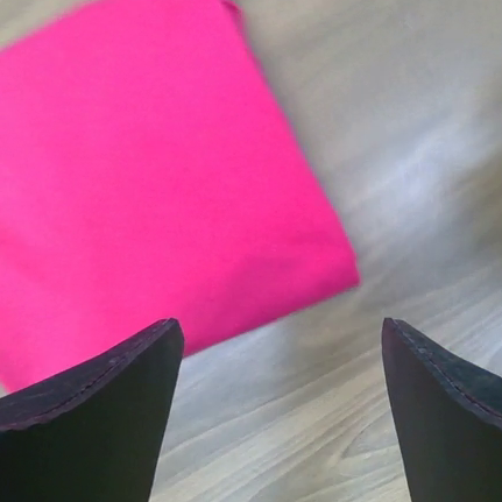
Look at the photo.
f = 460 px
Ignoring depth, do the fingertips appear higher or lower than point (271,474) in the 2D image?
In the 2D image, the fingertips appear higher than point (271,474).

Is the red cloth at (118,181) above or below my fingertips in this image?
The red cloth at (118,181) appears above the fingertips in the image.

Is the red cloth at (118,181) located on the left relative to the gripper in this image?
Yes.

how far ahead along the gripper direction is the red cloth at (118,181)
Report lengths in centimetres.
11.5 cm in the pointing direction.

